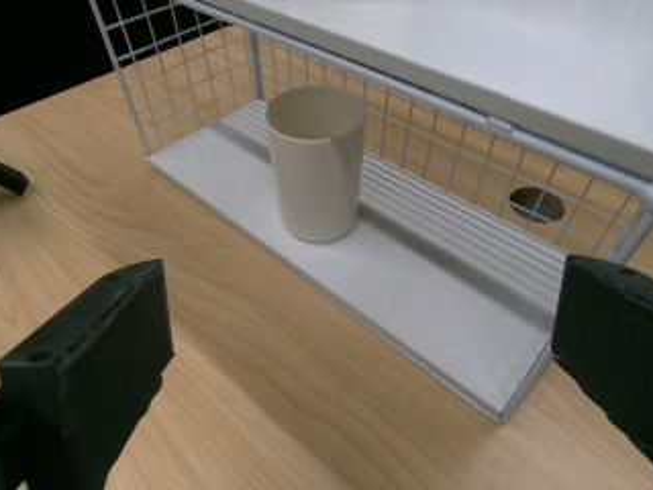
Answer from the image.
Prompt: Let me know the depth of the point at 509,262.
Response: 34.3 cm

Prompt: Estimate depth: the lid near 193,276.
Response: I'd need a view that shows the lid, and this one doesn't.

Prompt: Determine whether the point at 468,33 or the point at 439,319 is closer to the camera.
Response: the point at 468,33

